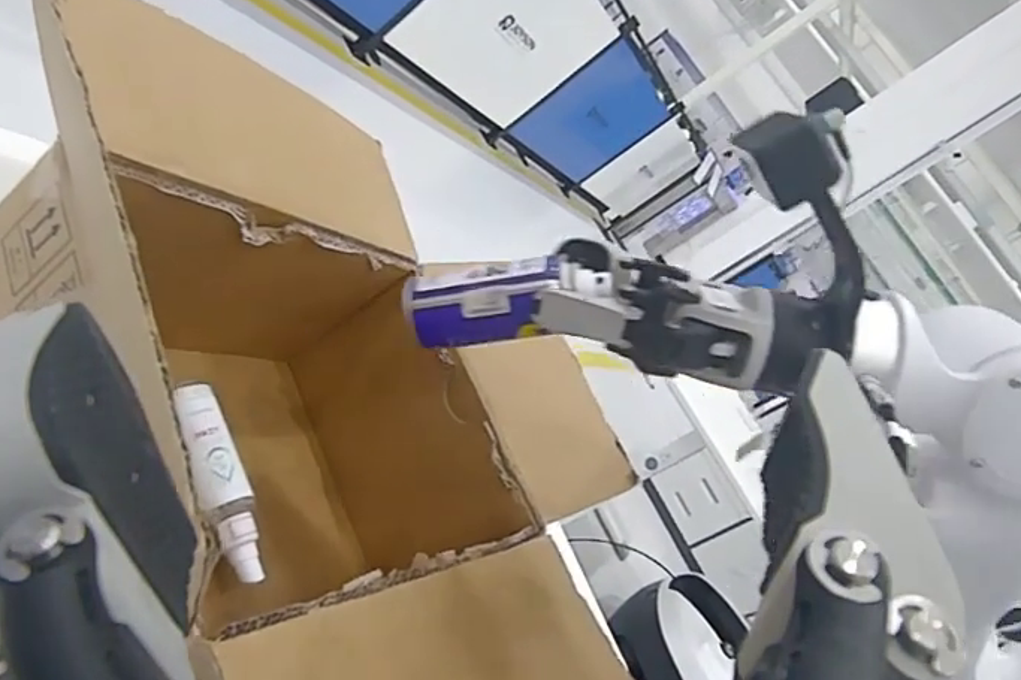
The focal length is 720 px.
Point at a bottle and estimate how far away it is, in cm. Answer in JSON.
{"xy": [221, 477], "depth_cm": 46.0}
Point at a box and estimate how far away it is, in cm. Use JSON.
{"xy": [317, 431], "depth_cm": 60.8}
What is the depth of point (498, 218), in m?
3.686
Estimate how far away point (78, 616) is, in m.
0.074
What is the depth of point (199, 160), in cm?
41.3
